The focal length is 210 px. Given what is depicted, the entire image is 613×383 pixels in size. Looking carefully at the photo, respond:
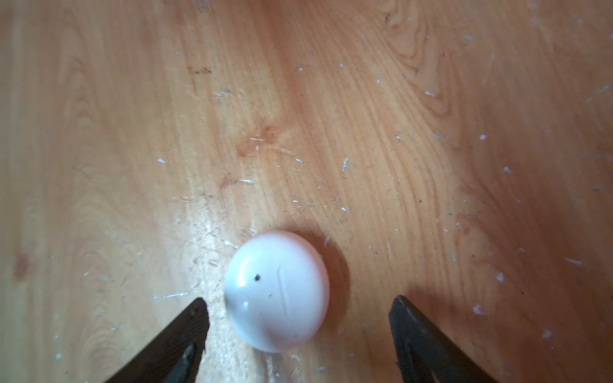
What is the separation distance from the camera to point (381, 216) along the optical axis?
0.365ft

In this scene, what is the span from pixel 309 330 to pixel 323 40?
147mm

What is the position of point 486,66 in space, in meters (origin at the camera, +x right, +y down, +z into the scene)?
(0.101, -0.060, 0.115)

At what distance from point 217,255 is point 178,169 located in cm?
5.5

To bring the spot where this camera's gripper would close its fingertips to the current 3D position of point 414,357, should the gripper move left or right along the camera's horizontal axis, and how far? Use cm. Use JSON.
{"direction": "right", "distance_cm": 4.4}

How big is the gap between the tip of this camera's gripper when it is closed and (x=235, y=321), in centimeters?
2.9

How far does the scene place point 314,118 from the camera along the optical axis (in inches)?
4.90

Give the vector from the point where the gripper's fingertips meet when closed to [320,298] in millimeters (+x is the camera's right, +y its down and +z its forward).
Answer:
(10, -4, 0)

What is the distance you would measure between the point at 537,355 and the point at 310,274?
0.10m

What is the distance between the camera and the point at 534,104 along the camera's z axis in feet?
0.36

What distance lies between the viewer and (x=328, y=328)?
0.11 metres

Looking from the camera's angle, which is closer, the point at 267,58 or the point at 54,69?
the point at 267,58

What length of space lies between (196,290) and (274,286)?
54 millimetres

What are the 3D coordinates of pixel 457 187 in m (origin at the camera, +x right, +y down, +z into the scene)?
(0.080, 0.001, 0.108)

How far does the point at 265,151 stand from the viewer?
4.95 inches

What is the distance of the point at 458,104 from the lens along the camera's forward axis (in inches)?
4.50

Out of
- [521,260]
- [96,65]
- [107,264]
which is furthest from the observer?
[96,65]

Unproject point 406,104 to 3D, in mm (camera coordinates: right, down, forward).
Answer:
(59, -41, 118)

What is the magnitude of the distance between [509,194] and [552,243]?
0.03m

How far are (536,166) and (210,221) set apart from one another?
0.17m

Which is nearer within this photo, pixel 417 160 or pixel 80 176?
pixel 417 160

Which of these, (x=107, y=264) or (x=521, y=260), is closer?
(x=521, y=260)

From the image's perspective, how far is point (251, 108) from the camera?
13.1 cm

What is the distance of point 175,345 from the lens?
71 mm

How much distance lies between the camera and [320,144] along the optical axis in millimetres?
122

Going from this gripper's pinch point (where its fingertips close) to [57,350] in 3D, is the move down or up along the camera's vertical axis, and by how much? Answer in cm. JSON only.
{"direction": "down", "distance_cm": 4.1}

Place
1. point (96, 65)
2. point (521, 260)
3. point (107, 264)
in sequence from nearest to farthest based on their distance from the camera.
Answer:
point (521, 260)
point (107, 264)
point (96, 65)
